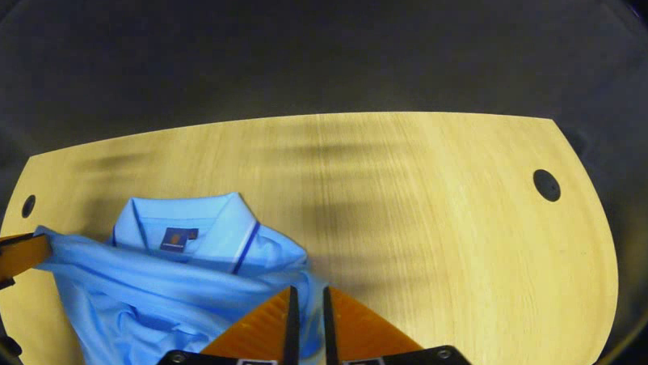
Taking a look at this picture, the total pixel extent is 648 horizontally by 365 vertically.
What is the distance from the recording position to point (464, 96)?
333 millimetres

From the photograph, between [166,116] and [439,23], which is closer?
[439,23]

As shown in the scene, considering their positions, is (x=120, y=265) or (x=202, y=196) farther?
(x=202, y=196)

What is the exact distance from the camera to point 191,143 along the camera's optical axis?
33.7 centimetres

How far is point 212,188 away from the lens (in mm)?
290

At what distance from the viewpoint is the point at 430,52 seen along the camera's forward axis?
0.264 metres

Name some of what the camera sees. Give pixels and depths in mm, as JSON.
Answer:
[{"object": "shirt", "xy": [166, 286], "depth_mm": 195}]

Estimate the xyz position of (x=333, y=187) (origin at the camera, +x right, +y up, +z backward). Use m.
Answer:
(0.011, -0.006, -0.289)

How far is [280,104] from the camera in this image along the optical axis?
34.0 cm

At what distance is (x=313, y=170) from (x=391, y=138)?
118mm

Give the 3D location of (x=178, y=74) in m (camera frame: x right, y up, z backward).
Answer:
(-0.179, 0.155, -0.260)

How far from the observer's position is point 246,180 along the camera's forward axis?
297mm

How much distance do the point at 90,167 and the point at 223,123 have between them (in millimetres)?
264

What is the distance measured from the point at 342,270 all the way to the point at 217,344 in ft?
0.536

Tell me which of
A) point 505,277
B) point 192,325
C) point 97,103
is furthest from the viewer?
point 97,103

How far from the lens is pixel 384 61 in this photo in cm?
28.0

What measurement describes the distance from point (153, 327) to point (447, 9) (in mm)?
490

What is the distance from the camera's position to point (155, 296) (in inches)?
7.36
